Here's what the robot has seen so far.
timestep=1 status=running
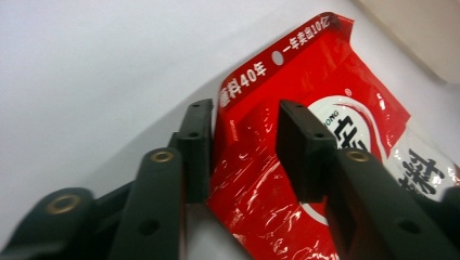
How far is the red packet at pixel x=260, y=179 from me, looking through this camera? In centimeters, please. 10.4cm
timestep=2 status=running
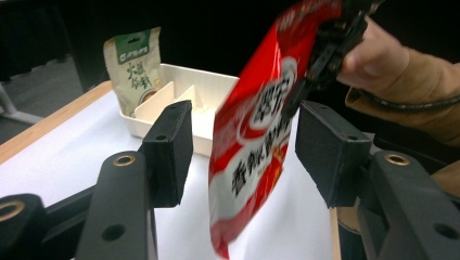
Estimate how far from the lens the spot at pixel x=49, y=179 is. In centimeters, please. 35.0cm
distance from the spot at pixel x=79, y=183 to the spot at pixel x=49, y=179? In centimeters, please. 4.8cm
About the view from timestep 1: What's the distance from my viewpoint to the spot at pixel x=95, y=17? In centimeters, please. 12.1cm
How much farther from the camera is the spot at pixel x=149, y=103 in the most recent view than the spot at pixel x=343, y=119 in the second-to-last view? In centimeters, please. 29.1cm
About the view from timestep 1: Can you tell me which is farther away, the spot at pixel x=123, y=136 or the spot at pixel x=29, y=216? the spot at pixel x=123, y=136
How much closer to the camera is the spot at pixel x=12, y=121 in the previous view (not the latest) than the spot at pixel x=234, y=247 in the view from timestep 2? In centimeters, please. 19.2cm
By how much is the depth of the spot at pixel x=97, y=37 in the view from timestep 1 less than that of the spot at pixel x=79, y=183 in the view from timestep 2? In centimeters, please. 23.0cm
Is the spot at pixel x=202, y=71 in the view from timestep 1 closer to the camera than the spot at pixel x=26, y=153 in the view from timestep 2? yep
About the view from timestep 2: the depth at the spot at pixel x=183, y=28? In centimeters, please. 104.1cm
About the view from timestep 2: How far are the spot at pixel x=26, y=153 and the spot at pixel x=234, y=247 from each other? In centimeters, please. 37.4cm
